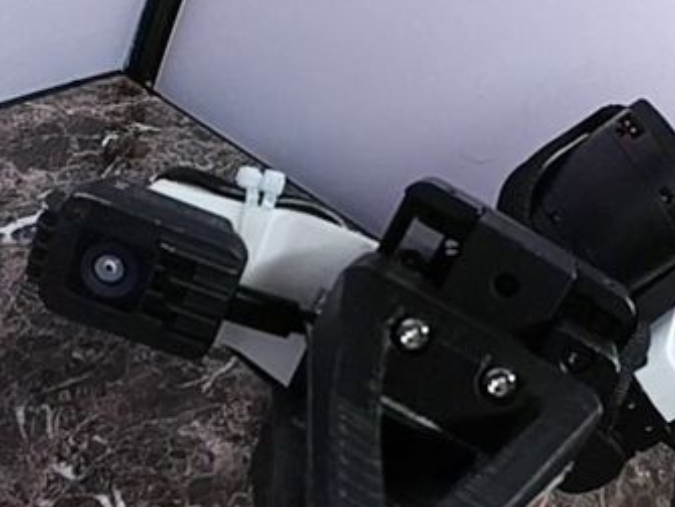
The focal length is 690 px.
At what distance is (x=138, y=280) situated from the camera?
169mm

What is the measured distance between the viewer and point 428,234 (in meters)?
0.169

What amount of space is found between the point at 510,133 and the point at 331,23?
0.721ft

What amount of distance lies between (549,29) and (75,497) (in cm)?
54.5

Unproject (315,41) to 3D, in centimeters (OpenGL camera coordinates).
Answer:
(-2.5, 22.7, -71.8)

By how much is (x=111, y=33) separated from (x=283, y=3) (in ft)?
0.648

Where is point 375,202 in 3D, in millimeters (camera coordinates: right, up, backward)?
(41, 56, -749)

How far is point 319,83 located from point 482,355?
624mm

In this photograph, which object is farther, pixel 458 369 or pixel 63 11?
pixel 63 11

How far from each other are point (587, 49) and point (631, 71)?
4.5cm

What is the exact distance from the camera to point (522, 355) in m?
0.147

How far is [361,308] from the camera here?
5.73 inches

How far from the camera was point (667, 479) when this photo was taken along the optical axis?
55.6 centimetres

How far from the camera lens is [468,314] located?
154 mm

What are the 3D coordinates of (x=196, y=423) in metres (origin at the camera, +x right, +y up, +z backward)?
(-0.088, -0.104, -0.415)

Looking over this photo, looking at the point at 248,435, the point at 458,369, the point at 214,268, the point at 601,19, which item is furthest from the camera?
the point at 601,19

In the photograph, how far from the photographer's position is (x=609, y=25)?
0.573 meters

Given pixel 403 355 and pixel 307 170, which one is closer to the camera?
pixel 403 355

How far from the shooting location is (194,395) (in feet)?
1.419

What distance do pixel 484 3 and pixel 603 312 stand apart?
0.533 metres

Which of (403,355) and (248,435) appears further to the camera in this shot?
(248,435)

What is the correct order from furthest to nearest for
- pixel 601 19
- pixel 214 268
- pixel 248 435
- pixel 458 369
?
pixel 601 19 → pixel 248 435 → pixel 214 268 → pixel 458 369

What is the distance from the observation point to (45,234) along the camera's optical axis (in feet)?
0.543
